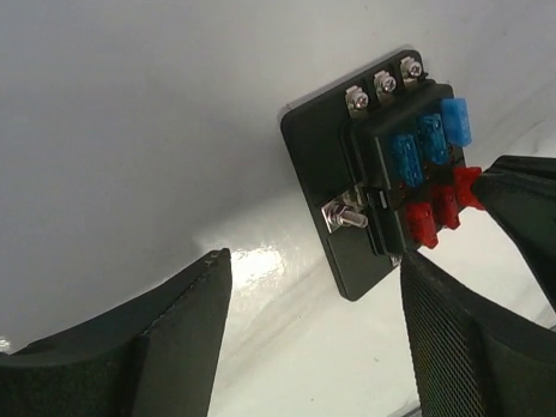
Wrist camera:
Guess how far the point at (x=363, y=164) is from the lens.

16.9 centimetres

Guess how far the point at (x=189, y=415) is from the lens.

10.4 centimetres

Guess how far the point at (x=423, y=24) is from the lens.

18.7 centimetres

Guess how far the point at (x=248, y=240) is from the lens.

16.6 centimetres

